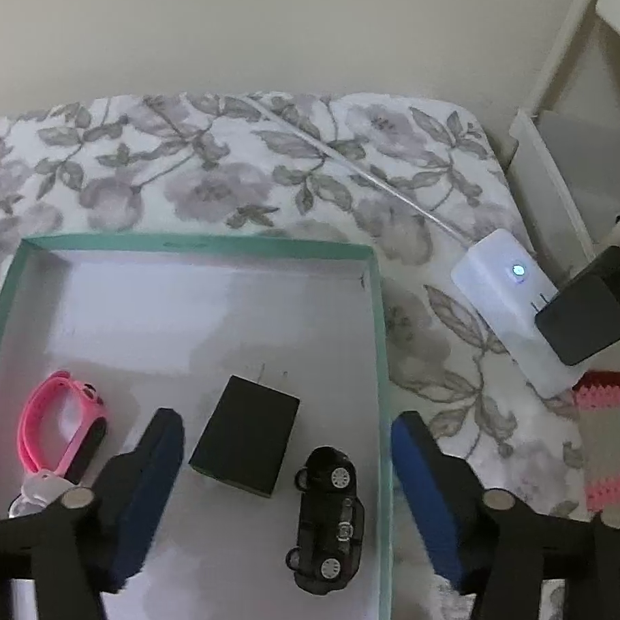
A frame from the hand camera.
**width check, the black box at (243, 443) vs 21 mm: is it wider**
yep

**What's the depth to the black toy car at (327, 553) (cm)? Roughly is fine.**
The depth is 17 cm.

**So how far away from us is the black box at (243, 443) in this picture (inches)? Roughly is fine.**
Somewhere near 8 in.

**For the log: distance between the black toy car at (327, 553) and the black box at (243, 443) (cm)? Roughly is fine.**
About 7 cm apart.

